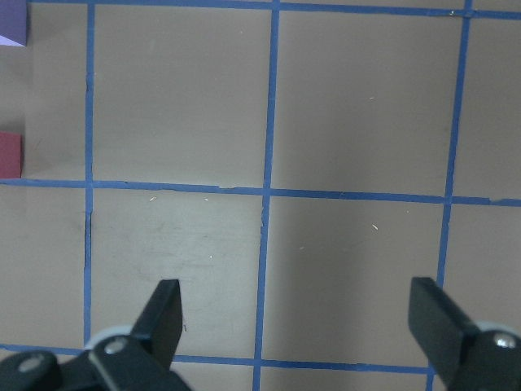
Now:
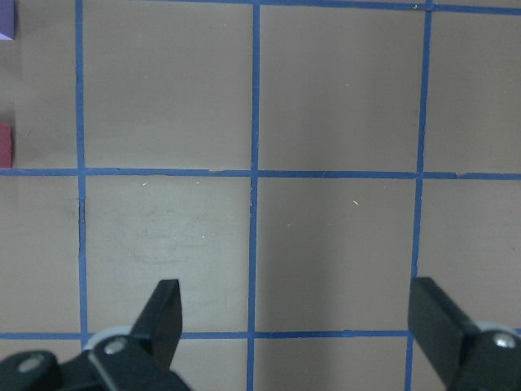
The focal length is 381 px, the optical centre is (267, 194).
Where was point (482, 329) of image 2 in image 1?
on the gripper
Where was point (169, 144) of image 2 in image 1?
[179, 158]
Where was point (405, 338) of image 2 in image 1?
[425, 376]
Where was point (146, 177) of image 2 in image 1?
[154, 191]
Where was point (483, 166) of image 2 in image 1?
out of view
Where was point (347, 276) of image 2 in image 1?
[363, 306]
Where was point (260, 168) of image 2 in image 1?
[272, 186]
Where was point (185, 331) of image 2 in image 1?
[188, 353]
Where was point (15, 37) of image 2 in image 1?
[27, 43]
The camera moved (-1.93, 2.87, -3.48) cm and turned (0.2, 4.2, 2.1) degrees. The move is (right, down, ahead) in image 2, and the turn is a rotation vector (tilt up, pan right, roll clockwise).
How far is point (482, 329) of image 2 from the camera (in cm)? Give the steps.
Match in image 1: it moves with the camera, so can't triangulate
Depth by eye ≈ 11.0 cm
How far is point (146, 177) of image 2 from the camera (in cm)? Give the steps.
Match in image 1: (154, 191)
Lens distortion: small
Without the rotation = (154, 191) rotated by (-0.2, -4.2, -2.1) degrees = (123, 197)
Parallax in x = 123 - 146 = -23 px
Pixels from centre = 123 - 267 = -144 px
Depth = (focal length * move right - pixels from centre * move ahead) / parallax = (381 * (-1.93) - (-144) * (-3.48)) / (-23) = (-735.33 - 501.12) / (-23) = -1236.45 / (-23) = 53.8 cm
